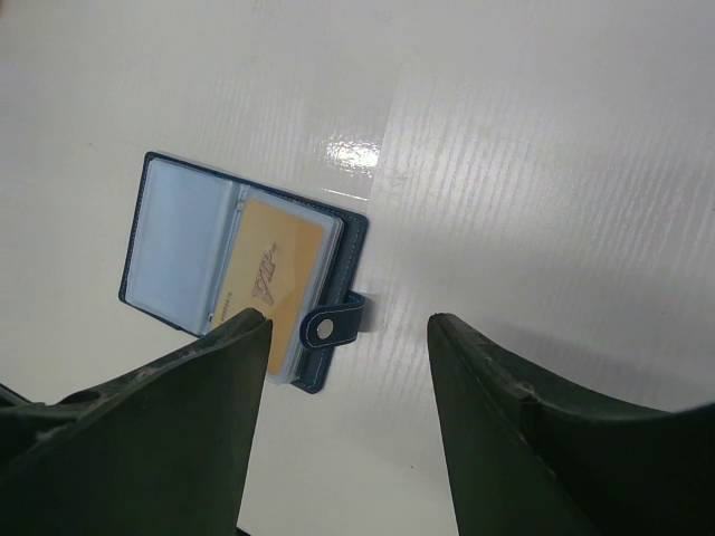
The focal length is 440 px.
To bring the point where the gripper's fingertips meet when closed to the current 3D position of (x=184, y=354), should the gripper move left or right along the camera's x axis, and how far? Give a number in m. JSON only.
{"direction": "left", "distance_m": 0.036}

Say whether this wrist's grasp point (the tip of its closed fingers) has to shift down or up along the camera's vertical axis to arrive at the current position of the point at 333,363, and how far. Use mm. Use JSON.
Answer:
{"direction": "down", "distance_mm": 36}

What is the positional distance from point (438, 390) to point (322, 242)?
4.38 inches

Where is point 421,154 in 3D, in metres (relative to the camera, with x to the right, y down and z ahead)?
(0.033, -0.055, 0.219)

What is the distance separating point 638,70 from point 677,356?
12.1cm

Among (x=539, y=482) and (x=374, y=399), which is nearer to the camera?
(x=539, y=482)

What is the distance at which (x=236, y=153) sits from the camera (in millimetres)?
260

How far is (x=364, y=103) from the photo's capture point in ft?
0.750

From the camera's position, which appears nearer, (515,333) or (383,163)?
(515,333)

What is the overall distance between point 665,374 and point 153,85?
32.4 centimetres

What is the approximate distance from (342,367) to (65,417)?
196mm

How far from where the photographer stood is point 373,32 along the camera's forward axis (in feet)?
0.739

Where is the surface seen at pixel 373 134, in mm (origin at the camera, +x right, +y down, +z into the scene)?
(10, -68, 228)

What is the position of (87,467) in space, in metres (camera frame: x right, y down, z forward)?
(-0.032, 0.025, 0.053)

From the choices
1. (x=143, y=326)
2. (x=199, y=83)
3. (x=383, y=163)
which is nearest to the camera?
(x=383, y=163)

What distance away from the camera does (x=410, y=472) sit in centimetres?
22.6

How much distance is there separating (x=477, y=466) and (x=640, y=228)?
145 millimetres

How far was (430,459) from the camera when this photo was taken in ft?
0.728

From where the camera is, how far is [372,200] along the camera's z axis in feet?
0.752

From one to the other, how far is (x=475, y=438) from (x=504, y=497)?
18 millimetres

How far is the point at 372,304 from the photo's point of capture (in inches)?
9.11

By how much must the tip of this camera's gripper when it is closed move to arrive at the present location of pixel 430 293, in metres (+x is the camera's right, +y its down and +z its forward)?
(0.040, -0.004, 0.070)

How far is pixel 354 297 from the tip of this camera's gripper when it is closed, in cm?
8.2

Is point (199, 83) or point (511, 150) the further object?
point (199, 83)

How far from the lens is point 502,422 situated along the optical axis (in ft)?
0.250

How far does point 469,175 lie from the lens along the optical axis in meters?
0.210

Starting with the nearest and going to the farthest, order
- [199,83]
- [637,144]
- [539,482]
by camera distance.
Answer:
[539,482]
[637,144]
[199,83]
